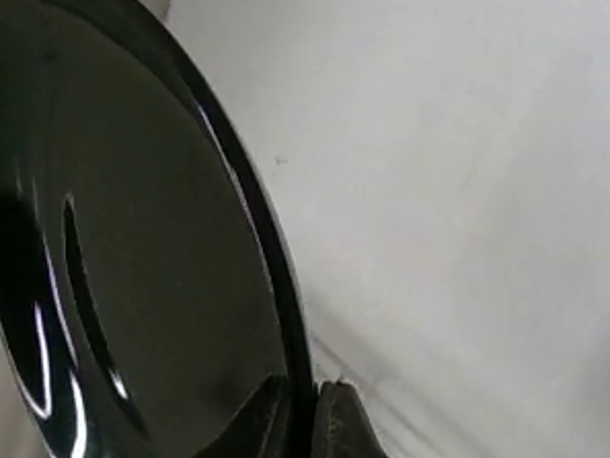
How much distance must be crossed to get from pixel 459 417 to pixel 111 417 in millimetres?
292

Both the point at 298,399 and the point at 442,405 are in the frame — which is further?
the point at 442,405

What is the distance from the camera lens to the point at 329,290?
540mm

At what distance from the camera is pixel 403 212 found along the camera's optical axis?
0.496m

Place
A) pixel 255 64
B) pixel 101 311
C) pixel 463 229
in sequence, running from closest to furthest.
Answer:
1. pixel 101 311
2. pixel 463 229
3. pixel 255 64

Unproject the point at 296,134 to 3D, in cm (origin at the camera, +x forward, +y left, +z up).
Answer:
(56.2, 0.5, 6.4)

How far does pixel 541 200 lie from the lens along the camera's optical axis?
432mm

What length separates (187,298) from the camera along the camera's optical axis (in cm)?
18.8

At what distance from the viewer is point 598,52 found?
0.411m

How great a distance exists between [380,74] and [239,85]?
0.439 ft

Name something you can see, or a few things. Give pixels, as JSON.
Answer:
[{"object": "black plate", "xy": [128, 257]}]

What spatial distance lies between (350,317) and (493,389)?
0.375 ft

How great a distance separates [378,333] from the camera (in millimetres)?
510

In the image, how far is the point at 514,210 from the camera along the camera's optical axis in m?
0.443

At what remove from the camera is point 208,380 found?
0.613 feet

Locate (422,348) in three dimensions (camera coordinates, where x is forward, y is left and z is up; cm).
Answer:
(48.6, -7.2, -7.3)

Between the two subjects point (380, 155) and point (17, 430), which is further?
point (17, 430)

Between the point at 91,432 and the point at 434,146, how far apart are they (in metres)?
0.309
